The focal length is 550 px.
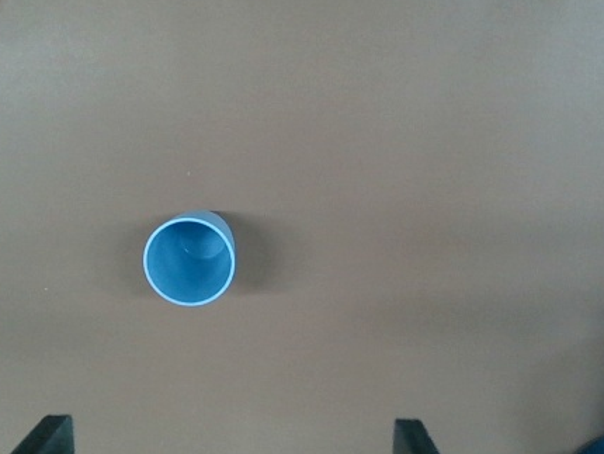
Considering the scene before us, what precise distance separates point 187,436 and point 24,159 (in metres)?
0.35

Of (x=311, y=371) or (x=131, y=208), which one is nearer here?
(x=131, y=208)

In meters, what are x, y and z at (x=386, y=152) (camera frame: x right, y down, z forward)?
(0.085, -0.075, 0.552)

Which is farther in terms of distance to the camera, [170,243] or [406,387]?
[406,387]

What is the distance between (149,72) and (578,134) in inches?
16.89

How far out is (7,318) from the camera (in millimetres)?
580

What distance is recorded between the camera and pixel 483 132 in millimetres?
550

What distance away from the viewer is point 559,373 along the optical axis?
606 mm

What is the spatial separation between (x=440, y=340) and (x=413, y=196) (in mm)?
163

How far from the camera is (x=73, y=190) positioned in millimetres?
553

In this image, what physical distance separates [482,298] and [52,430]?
0.52 m

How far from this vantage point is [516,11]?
1.730 ft

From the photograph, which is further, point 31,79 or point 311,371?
point 311,371

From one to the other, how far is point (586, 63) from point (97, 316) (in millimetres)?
562

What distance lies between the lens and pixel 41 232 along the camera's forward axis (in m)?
0.56

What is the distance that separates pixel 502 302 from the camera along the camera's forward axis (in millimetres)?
587

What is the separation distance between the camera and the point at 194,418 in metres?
0.61

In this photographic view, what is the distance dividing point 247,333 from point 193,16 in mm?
330

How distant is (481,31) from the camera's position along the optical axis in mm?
530

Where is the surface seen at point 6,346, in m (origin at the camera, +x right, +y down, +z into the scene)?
(-0.331, 0.134, 0.587)

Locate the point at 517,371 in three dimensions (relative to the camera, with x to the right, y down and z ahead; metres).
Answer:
(0.236, 0.159, 0.604)
